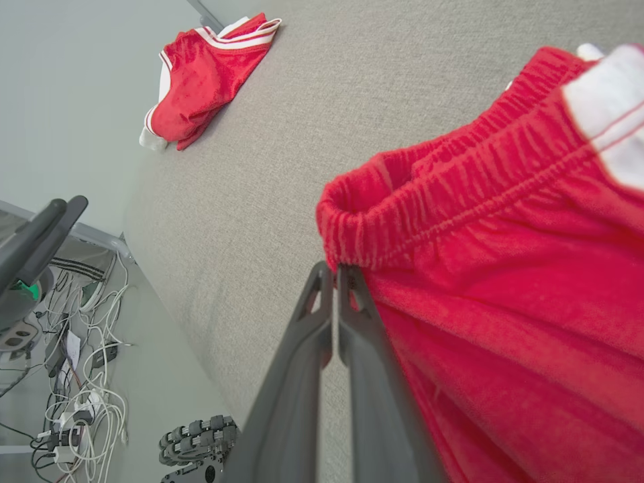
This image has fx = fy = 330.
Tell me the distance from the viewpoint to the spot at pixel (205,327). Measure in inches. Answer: Approx. 11in
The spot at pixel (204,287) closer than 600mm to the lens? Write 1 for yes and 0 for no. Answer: 1
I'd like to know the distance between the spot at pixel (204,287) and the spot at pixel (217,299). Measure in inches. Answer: Approx. 1in
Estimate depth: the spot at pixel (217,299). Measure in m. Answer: Approx. 0.27m
